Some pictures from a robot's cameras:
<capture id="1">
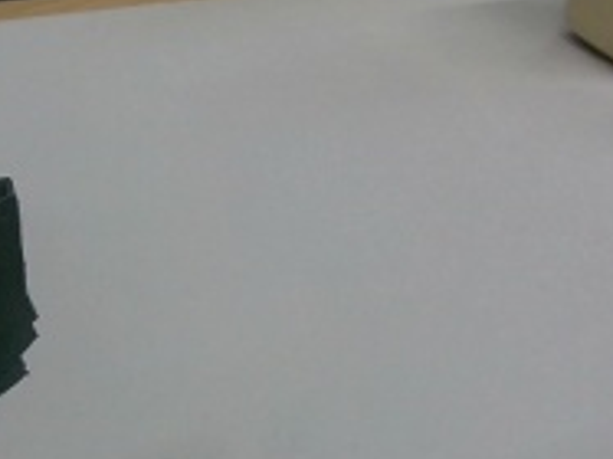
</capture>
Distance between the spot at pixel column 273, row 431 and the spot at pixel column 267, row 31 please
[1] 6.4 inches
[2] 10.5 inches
[2]
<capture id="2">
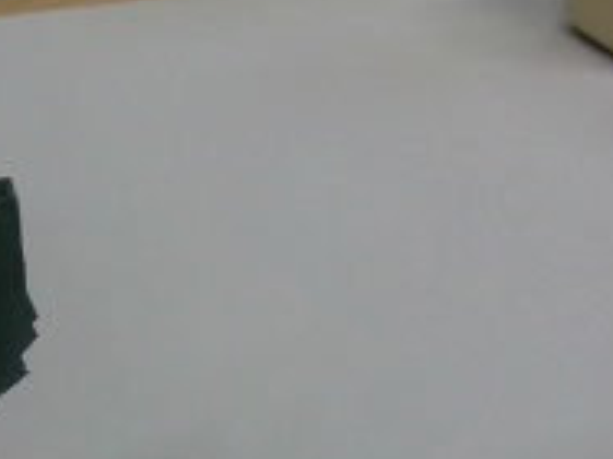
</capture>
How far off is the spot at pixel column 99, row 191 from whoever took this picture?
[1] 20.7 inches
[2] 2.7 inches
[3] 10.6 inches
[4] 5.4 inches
[3]
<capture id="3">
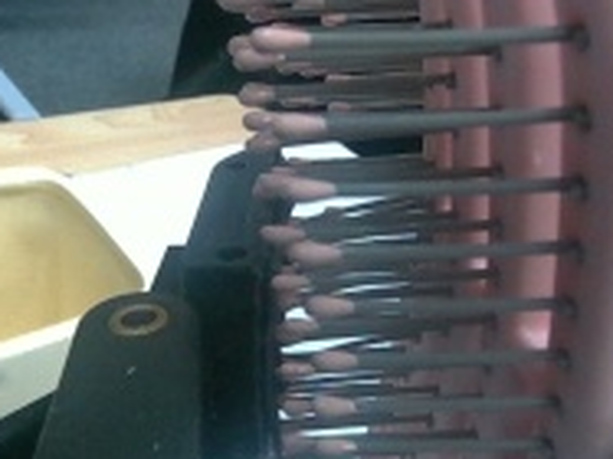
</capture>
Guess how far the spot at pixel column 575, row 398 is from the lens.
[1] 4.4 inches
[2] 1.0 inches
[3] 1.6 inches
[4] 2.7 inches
[4]
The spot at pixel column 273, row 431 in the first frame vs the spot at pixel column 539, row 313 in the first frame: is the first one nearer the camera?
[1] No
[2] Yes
[2]
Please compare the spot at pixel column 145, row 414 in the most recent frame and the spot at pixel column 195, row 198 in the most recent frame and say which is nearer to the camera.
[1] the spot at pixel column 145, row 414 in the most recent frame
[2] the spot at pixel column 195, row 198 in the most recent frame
[1]
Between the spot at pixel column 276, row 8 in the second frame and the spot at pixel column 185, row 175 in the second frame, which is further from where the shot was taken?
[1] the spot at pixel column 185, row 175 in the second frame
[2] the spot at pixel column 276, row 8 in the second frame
[2]
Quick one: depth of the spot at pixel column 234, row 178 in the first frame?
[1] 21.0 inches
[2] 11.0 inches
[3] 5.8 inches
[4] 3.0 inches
[2]
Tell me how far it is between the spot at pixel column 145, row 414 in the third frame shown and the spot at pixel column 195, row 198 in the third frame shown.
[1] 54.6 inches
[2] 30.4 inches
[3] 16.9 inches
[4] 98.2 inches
[3]
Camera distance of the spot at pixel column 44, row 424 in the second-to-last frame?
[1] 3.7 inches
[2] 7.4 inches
[2]
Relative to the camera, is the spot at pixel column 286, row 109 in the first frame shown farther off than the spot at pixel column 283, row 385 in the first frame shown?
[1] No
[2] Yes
[2]
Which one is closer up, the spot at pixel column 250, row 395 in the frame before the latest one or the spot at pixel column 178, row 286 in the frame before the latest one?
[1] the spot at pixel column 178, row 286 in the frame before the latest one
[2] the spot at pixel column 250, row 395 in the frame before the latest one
[2]
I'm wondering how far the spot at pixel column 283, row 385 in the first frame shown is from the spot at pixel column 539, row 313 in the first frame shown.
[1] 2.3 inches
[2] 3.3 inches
[2]
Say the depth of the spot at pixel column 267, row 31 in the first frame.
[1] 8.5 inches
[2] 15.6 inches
[2]
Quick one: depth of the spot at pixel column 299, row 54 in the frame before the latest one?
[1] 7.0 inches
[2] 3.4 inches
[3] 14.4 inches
[3]
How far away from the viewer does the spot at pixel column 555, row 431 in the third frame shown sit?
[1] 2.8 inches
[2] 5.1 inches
[1]
